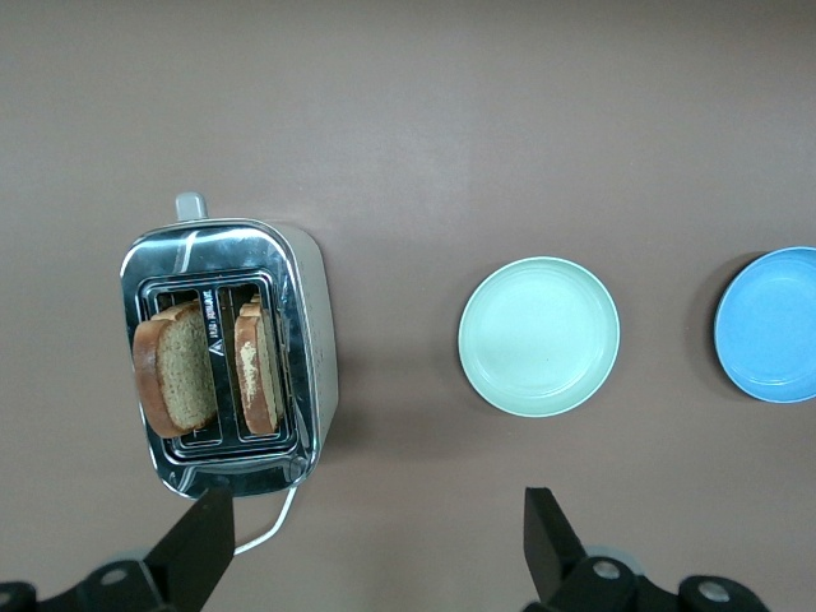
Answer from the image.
What depth does the camera see the bread at pixel (x=179, y=369) at? Use a full sentence. By my estimate, the bread at pixel (x=179, y=369) is 0.406 metres from the camera.
What depth does the camera see the toaster at pixel (x=313, y=344) at? Use a full sentence. By my estimate, the toaster at pixel (x=313, y=344) is 0.452 metres from the camera.
Teleop check: in the wrist view, should I jog up or down to line up with the toaster at pixel (x=313, y=344), and how far? Use a full sentence. On the wrist cam picture, the toaster at pixel (x=313, y=344) is away from where the fingers aim, vertically, by 0.006 metres up.
Can you confirm the toaster at pixel (x=313, y=344) lies to the right of the end effector? Return a boolean. False
